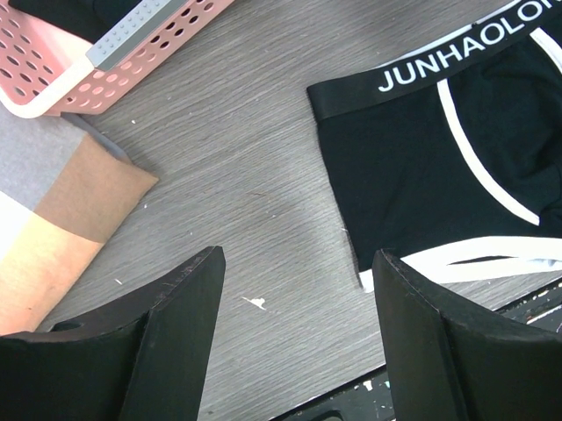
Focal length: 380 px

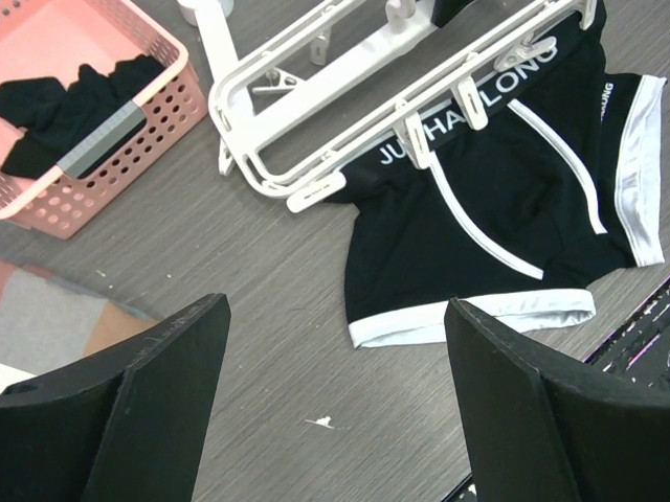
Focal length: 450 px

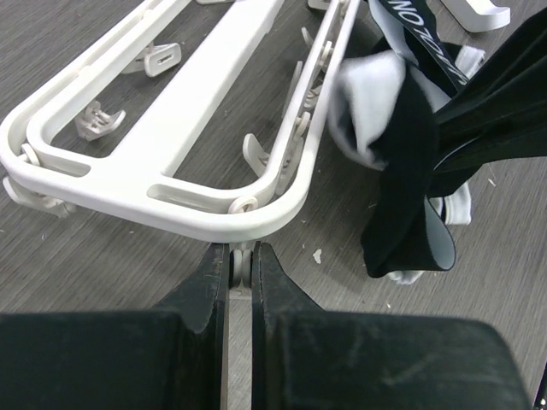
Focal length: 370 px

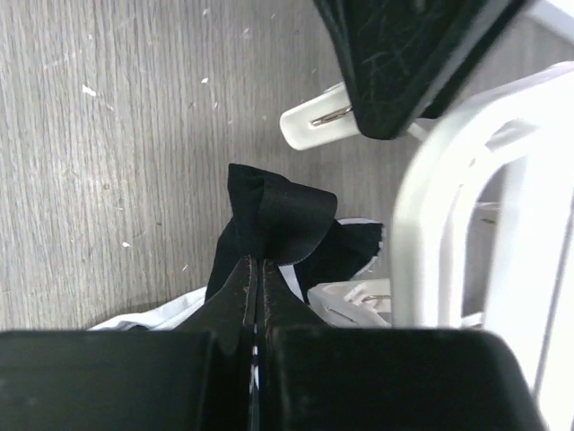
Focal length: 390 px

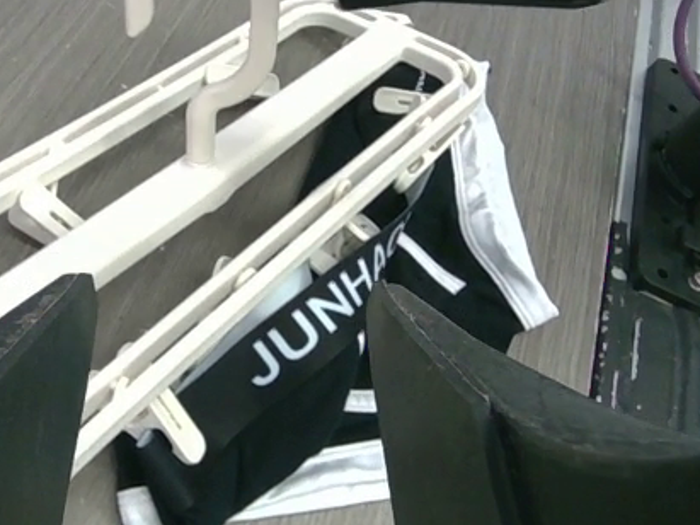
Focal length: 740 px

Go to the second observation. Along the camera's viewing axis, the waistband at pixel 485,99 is 409 mm out.
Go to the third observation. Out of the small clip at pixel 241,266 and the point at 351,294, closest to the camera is the small clip at pixel 241,266.
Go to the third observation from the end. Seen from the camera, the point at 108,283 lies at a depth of 222 mm.
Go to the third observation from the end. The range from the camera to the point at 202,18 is 310 mm.
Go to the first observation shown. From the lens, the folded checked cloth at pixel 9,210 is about 291 mm away.
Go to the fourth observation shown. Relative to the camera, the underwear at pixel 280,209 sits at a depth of 138 mm.
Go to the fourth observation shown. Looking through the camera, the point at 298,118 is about 129 mm away.
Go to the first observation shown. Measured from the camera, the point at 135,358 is 72 mm away.
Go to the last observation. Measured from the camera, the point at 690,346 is 436 mm away.
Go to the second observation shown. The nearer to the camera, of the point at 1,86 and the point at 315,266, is the point at 315,266.
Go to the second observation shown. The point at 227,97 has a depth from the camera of 419 mm.
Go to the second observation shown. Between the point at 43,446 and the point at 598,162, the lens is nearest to the point at 43,446.
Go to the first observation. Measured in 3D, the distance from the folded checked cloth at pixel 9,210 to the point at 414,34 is 355 mm.
